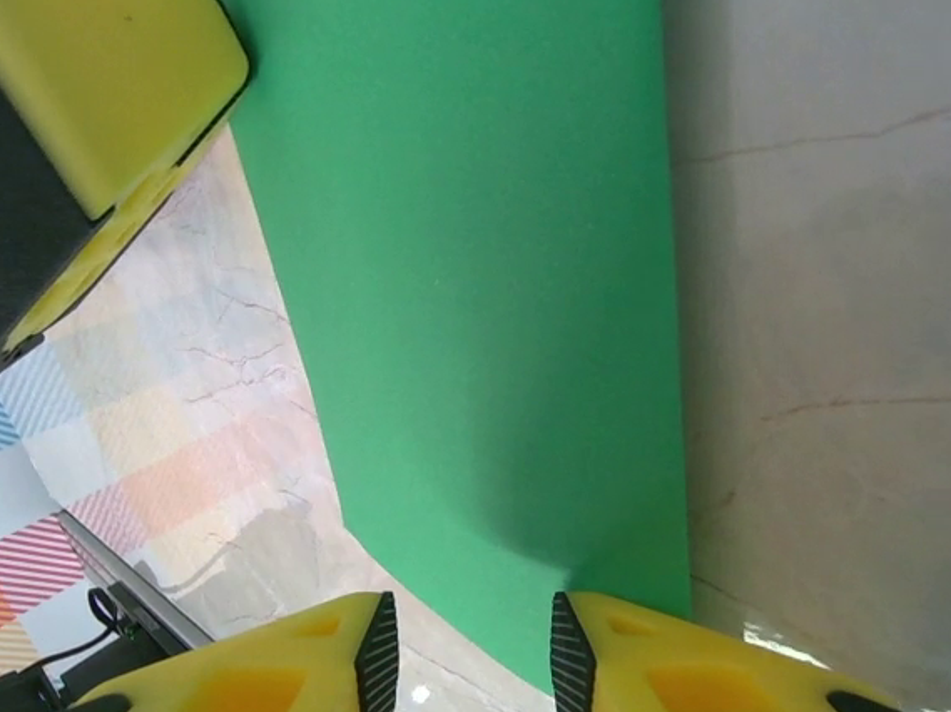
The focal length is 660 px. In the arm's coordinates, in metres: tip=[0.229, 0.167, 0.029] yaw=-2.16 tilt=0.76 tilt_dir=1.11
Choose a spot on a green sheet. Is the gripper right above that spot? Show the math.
Green sheet: at (450, 132)
Where the gripper would land: (565, 541)
Error right in the picture ≈ -0.022 m
Error up in the picture ≈ 0.061 m
Picture right, in the arm's axes = (cos(yaw), sin(yaw)) = (cos(-2.16), sin(-2.16)) = (-0.556, -0.831)
Picture up, in the arm's axes = (-sin(yaw), cos(yaw)) = (0.831, -0.556)
Move = error right · picture right + error up · picture up = -0.022 · (-0.556, -0.831) + 0.061 · (0.831, -0.556) = (0.063, -0.016) m
New position = tip + move = (0.229, 0.167) + (0.063, -0.016) = (0.292, 0.151) m
Distance to move = √(0.063² + (-0.016)²) = 0.065 m
Lined up (within 0.02 m)? 0.065 ≥ 0.02, so no
